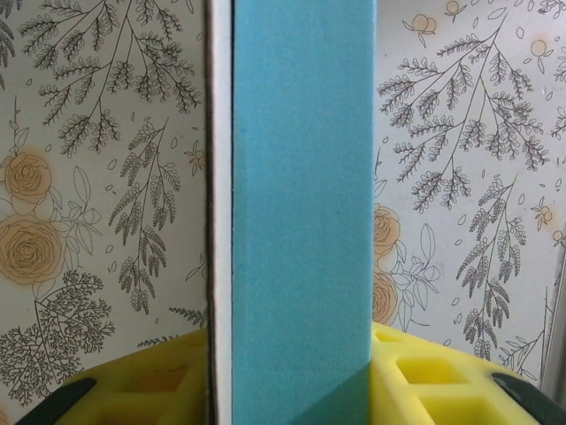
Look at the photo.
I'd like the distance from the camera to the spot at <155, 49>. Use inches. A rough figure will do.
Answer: 8
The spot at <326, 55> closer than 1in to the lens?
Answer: No.
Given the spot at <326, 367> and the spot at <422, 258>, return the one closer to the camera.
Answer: spot at <326, 367>
